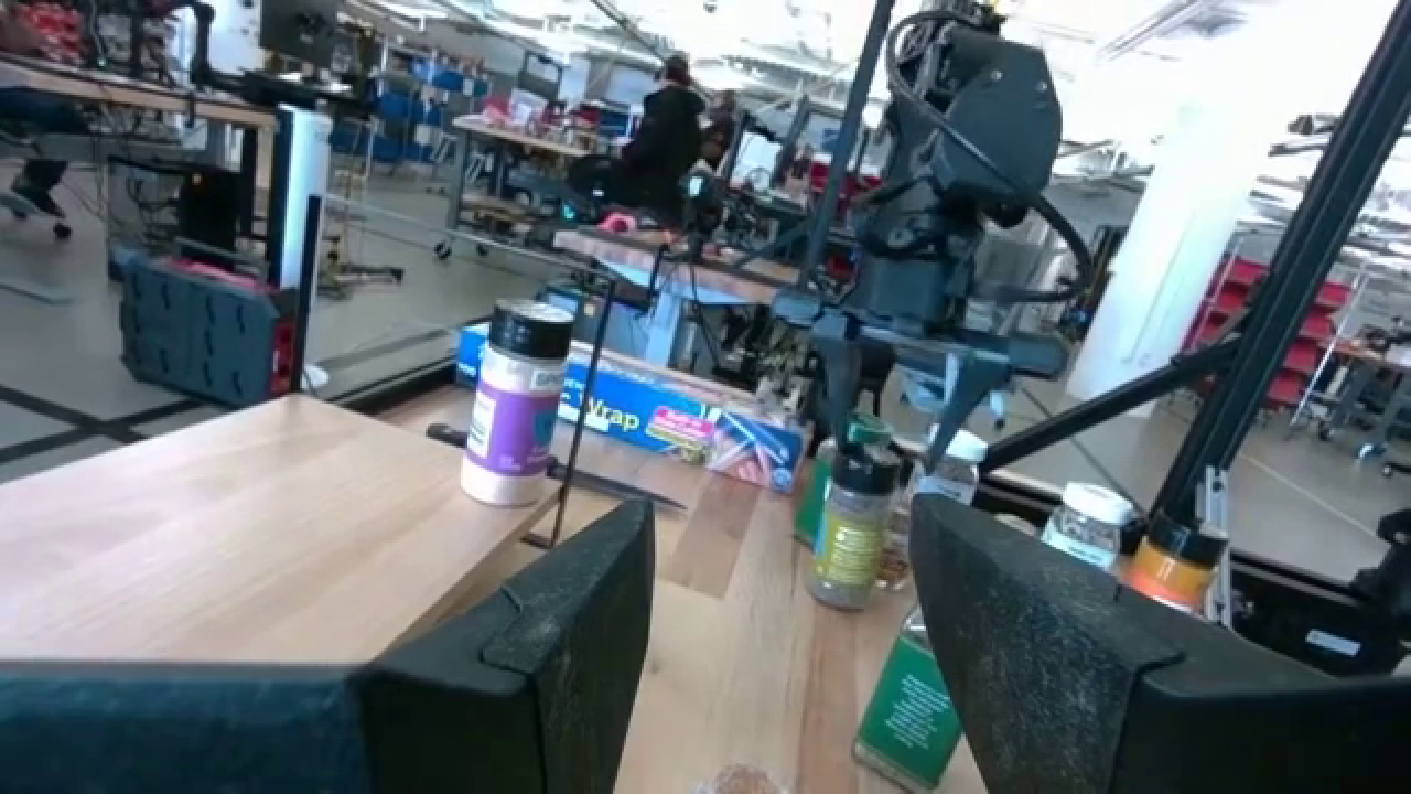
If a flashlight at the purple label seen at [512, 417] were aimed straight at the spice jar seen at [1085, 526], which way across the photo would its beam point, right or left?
right

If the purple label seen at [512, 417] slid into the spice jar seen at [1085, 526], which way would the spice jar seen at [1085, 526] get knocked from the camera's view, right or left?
right

